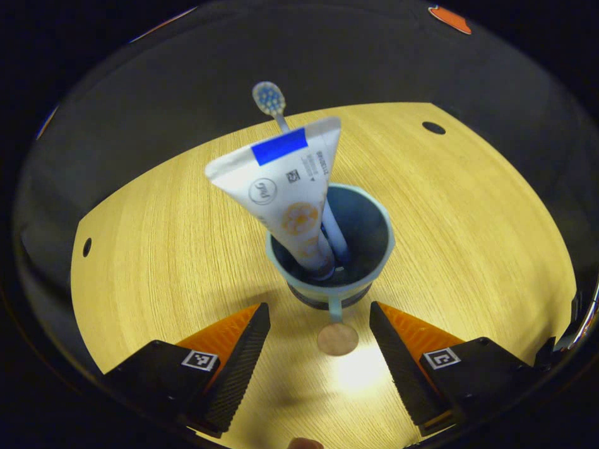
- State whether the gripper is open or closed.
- It is open.
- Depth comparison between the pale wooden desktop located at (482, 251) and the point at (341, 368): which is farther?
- the pale wooden desktop located at (482, 251)
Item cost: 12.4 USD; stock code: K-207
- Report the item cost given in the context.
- The item cost is 12.4 USD.
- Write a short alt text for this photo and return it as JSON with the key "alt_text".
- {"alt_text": "A cup holding a toothbrush and a white tube on a light wooden surface, seen from between a gripper's fingers."}
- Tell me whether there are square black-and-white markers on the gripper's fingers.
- Yes, there are.
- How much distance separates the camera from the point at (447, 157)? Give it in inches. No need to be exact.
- 12 inches
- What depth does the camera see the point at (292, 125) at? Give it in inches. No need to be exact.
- 15 inches
